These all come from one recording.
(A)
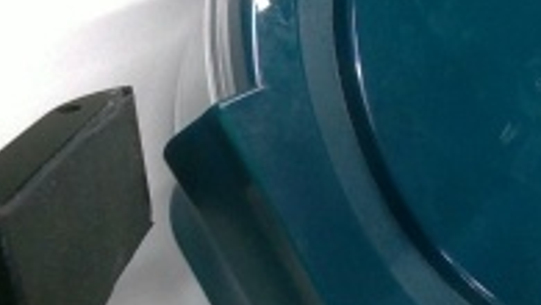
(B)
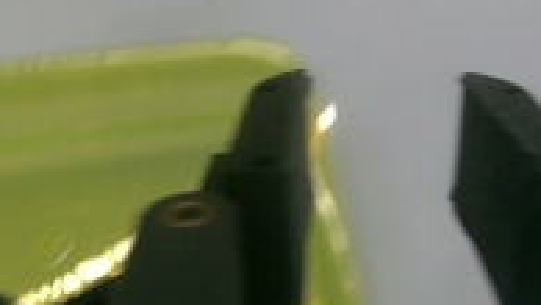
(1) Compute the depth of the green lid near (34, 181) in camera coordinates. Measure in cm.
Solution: 21.8 cm
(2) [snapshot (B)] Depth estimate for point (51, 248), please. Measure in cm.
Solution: 20.9 cm
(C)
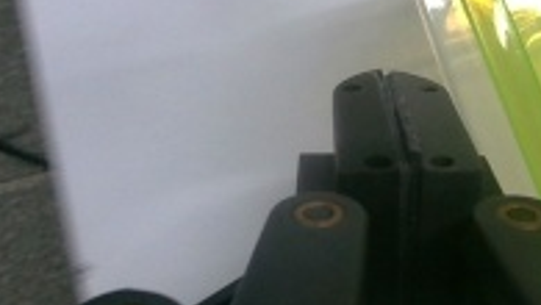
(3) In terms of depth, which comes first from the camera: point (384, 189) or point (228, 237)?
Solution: Point (384, 189)
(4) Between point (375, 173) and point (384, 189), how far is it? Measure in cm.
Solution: 0.3 cm
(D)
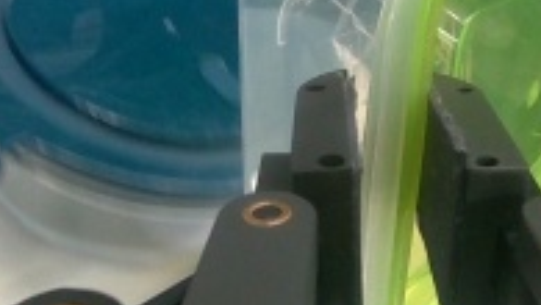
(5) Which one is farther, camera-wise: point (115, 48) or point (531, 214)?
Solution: Point (115, 48)
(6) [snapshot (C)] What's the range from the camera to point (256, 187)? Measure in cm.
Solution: 13.3 cm
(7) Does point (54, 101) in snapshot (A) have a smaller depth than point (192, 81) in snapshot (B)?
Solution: Yes
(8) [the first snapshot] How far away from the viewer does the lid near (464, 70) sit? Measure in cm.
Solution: 11.6 cm
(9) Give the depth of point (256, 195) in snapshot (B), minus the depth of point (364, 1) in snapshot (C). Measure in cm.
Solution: -5.6 cm
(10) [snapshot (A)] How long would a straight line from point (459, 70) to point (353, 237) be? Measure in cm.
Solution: 4.5 cm
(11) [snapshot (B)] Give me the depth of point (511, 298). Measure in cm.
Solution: 8.3 cm
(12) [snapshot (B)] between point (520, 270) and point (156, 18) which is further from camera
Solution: Point (156, 18)
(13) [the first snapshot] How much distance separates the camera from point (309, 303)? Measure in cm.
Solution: 8.6 cm
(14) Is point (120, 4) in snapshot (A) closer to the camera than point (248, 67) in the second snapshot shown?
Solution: Yes
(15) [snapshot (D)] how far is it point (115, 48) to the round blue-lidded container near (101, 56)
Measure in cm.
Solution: 0.7 cm
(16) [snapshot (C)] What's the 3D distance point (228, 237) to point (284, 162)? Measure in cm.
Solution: 2.0 cm
